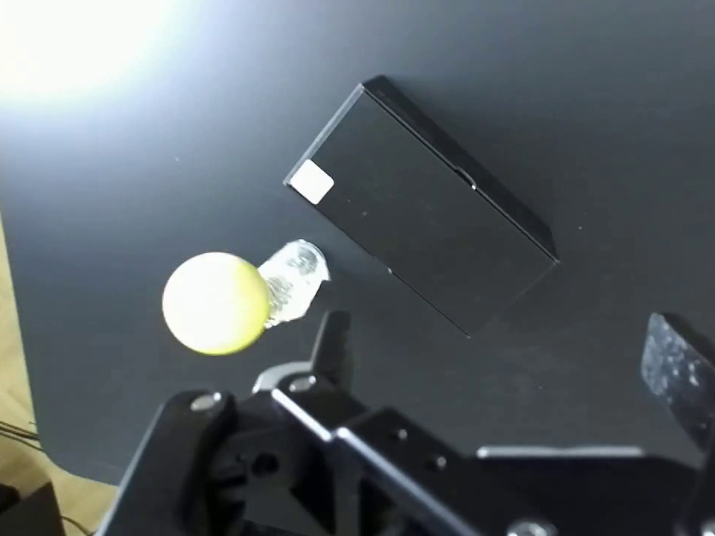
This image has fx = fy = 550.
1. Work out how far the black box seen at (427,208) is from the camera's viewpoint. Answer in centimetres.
41.6 cm.
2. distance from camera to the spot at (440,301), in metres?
0.447 m.
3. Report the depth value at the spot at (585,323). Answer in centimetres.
50.8 cm.
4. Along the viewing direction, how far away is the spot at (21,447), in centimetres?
200.8 cm.
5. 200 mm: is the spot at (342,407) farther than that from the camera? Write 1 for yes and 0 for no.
0
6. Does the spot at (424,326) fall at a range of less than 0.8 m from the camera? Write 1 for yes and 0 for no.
1
